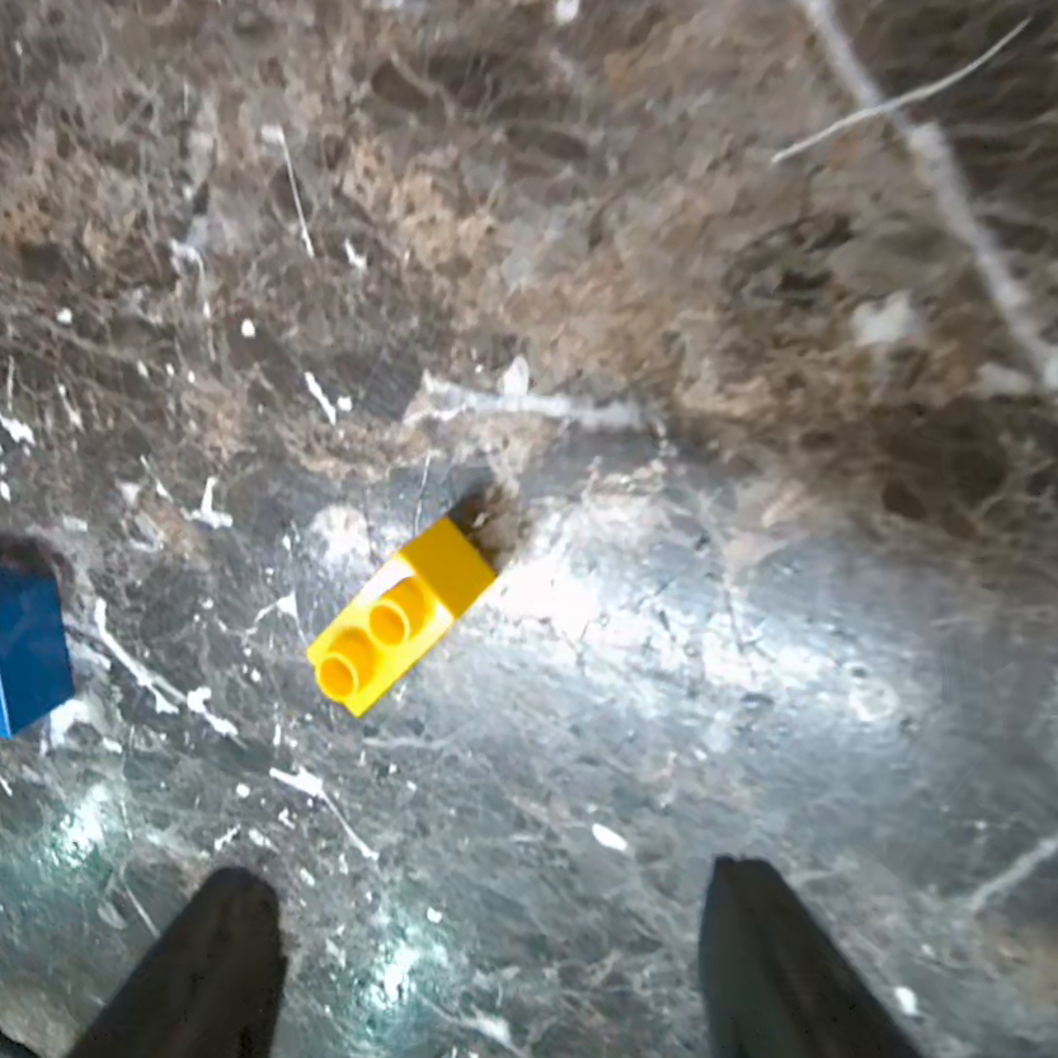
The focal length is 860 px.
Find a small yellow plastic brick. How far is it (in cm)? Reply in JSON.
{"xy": [422, 592], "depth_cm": 15.3}
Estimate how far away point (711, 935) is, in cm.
10.3
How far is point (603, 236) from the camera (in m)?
0.145
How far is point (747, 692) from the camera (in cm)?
15.2
